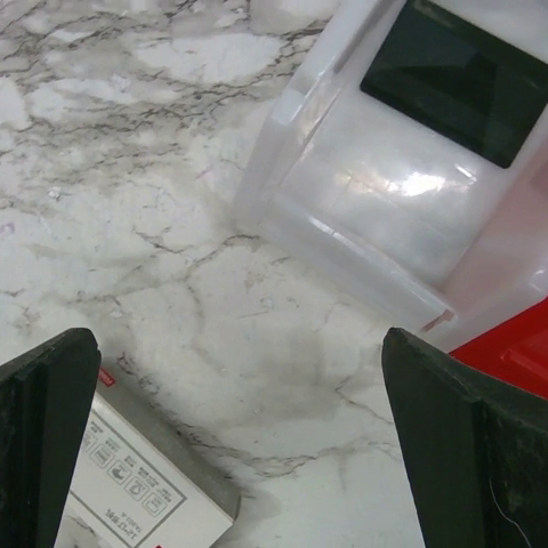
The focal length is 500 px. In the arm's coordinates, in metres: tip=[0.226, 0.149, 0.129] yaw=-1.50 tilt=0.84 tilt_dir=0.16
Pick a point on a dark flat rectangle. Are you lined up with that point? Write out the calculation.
Dark flat rectangle: pixel (459, 78)
Going straight down, the gripper lands at: (268, 303)
Error right in the image ≈ 0.096 m
Error up in the image ≈ 0.112 m
Image right, in the arm's axes = (cos(yaw), sin(yaw)) = (cos(-1.50), sin(-1.50)) = (0.071, -0.997)
Image up, in the arm's axes = (-sin(yaw), cos(yaw)) = (0.997, 0.071)
Move = error right * image right + error up * image up = 0.096 * (0.071, -0.997) + 0.112 * (0.997, 0.071) = (0.118, -0.088) m
New position = tip + move = (0.226, 0.149) + (0.118, -0.088) = (0.344, 0.061) m
Length of the move = sqrt(0.118^2 + (-0.088)^2) = 0.147 m
Lined up (within 0.02 m)? 0.147 >= 0.02, so no
